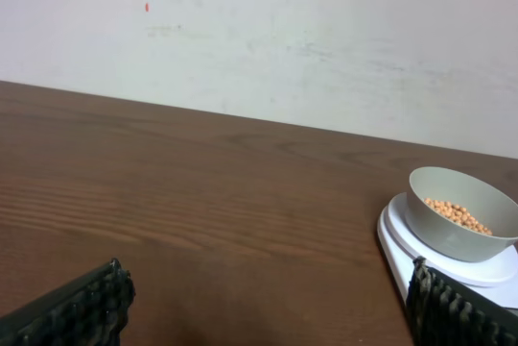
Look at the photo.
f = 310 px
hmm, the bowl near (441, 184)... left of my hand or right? right
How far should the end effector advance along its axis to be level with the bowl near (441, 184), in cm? 26.2 cm
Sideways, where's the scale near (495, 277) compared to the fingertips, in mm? 224 mm right
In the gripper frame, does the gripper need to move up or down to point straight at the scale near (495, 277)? down
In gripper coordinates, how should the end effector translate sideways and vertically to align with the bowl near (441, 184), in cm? 20.5 cm right / 10.6 cm down
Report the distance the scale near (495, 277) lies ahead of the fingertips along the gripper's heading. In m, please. 0.161 m
